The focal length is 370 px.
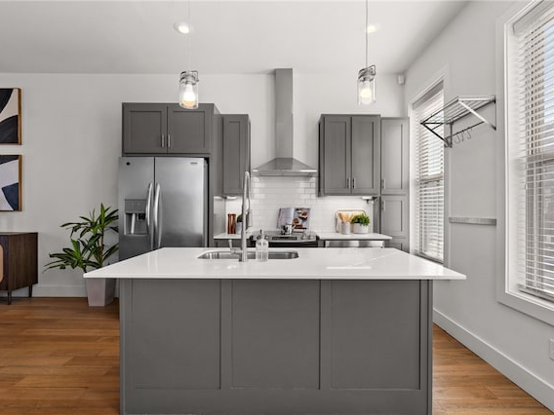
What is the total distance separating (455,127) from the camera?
3.27m

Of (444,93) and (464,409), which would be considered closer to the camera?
(464,409)

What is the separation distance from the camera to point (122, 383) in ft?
6.76

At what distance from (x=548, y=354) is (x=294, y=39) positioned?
333 centimetres

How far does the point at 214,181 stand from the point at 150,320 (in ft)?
7.41

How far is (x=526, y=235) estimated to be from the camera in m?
2.41

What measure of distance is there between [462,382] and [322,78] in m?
3.67

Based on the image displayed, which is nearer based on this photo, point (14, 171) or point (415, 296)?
point (415, 296)

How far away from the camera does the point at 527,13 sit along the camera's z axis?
2351mm

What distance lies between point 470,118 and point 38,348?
3.99 metres

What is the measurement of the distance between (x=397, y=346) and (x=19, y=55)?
4834 millimetres

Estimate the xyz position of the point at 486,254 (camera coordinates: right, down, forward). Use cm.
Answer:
(157, 35, 278)

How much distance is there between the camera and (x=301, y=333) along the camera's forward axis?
2.05 metres

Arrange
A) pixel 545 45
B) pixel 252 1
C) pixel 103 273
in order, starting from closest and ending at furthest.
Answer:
pixel 103 273 → pixel 545 45 → pixel 252 1

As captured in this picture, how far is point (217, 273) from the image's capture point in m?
1.88

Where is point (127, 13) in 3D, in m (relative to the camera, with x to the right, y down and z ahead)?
(-1.31, -1.70, 3.29)

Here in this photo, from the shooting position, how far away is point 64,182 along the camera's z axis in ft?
15.8

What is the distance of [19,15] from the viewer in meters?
3.35

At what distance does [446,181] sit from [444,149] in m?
0.30

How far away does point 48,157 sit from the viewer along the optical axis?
4.80 metres

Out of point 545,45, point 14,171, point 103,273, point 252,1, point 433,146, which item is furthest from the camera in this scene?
point 14,171

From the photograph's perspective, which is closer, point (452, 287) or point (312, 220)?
point (452, 287)

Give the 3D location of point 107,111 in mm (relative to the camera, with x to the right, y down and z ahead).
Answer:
(-2137, -1215, 4771)
